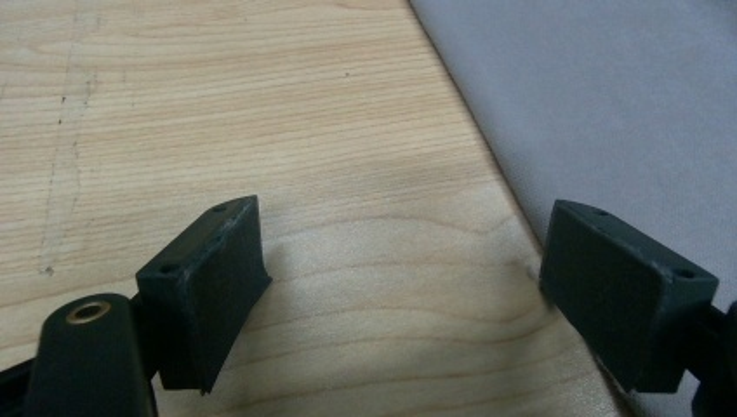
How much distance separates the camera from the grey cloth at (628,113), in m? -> 0.13 m.
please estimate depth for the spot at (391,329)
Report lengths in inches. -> 4 in.
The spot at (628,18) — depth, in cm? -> 15 cm.
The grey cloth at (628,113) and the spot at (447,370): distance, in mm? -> 107 mm.
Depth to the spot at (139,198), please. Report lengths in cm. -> 12 cm.
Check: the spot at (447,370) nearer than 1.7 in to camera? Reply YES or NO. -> NO.
